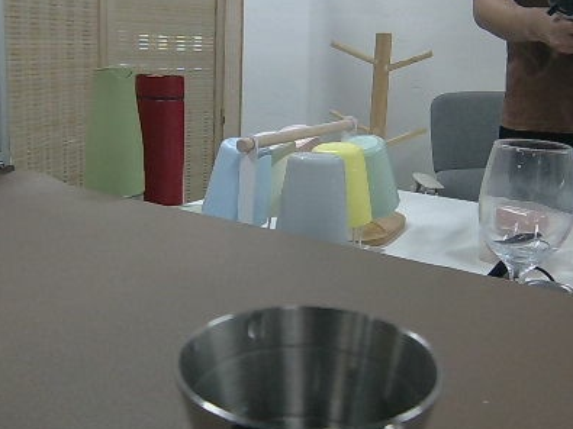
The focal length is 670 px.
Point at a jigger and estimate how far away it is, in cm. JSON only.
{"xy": [308, 399], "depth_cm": 22.0}
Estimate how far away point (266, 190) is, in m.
0.723
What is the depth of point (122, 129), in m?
0.786
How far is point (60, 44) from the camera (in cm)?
148.6
